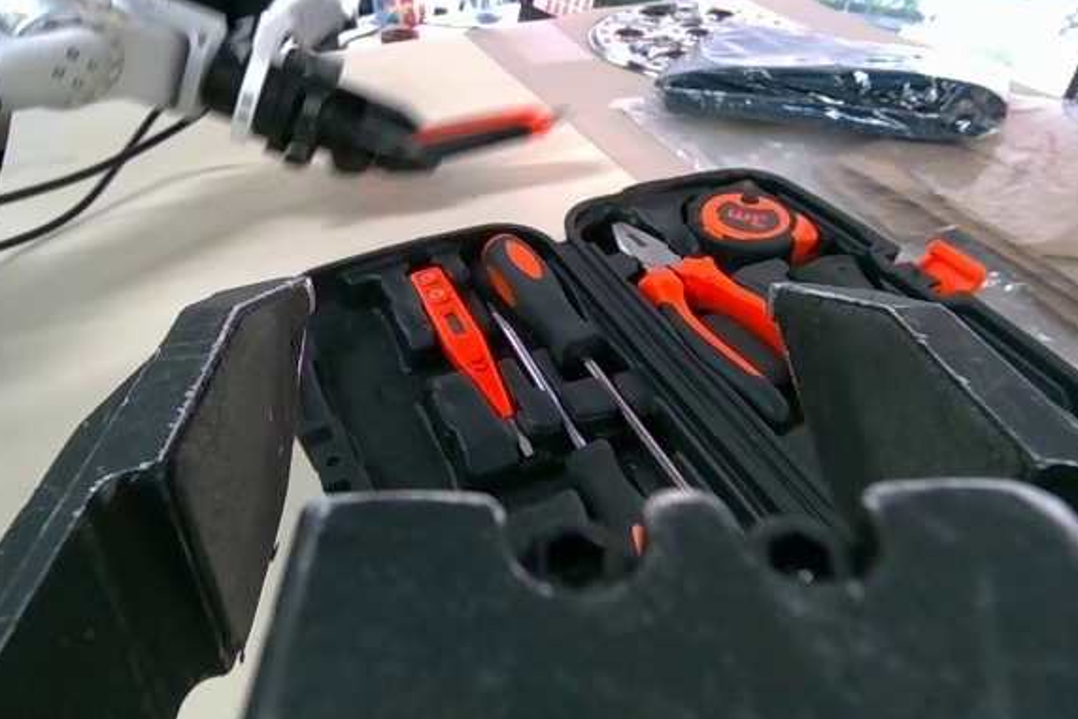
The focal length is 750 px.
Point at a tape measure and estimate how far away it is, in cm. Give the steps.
Pixel: (742, 227)
Opposite edges: (692, 228), (811, 220)
Span in the image = √((811 − 692)² + (228 − 220)²) = 119 px
Real span ≈ 6.3 cm
Distance = focal length × real span ÷ span in the image = 750 × 6.3 ÷ 119 = 39.7 cm
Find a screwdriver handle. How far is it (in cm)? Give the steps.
Pixel: (522, 276)
Opposite edges: (520, 317), (559, 281)
Span in the image = √((559 − 520)² + (317 − 281)²) = 53 px
Real span ≈ 2.5 cm
Distance = focal length × real span ÷ span in the image = 750 × 2.5 ÷ 53 = 35.4 cm
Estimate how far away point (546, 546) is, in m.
0.05
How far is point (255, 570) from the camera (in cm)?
7.5
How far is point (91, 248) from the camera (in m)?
0.42
